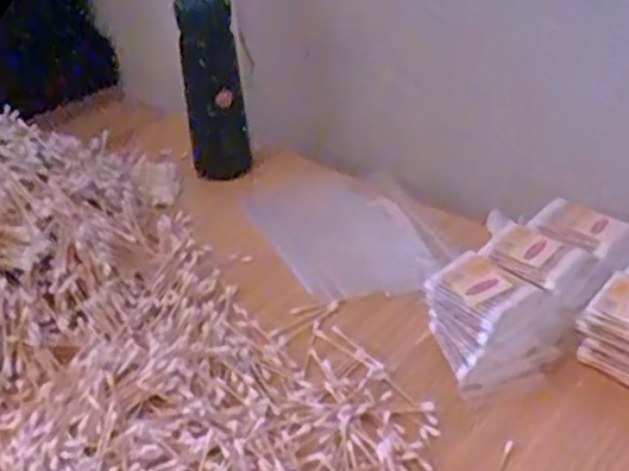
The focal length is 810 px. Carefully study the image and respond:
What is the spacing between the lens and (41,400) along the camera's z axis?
0.584 m

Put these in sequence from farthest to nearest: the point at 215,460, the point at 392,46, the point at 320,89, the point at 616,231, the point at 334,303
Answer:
the point at 320,89 → the point at 392,46 → the point at 334,303 → the point at 616,231 → the point at 215,460

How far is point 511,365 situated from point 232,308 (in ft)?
0.778

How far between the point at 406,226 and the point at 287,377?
0.209 m

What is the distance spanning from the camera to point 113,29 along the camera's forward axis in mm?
1004

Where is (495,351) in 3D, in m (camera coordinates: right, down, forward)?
(0.130, 0.083, 0.574)

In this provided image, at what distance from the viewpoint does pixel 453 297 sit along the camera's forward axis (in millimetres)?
584

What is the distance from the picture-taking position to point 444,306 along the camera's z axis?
0.594m

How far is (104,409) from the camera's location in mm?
569

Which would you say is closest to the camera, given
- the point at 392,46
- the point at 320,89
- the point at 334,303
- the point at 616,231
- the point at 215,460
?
the point at 215,460

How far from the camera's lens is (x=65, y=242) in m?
0.674

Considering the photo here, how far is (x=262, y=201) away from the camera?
2.623ft

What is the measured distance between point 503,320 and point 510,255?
0.219ft

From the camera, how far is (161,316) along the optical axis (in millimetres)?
659

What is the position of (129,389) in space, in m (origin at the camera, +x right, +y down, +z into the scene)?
(-0.133, 0.111, 0.583)

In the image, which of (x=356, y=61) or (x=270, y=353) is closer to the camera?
(x=270, y=353)

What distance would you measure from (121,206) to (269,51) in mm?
271

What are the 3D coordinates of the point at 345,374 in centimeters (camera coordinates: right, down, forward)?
(2.3, 10.4, 60.6)

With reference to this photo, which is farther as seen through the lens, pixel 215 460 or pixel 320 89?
pixel 320 89

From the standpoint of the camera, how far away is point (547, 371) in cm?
59.3

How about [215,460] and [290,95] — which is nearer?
[215,460]

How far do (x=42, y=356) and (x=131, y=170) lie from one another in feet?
0.945

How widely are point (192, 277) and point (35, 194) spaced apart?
0.150 meters
